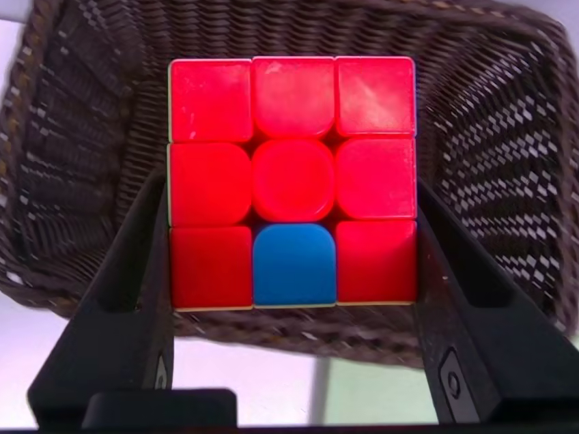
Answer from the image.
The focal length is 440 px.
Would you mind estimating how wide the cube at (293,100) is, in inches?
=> 0.8 inches
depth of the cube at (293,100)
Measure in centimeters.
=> 10.6 centimeters
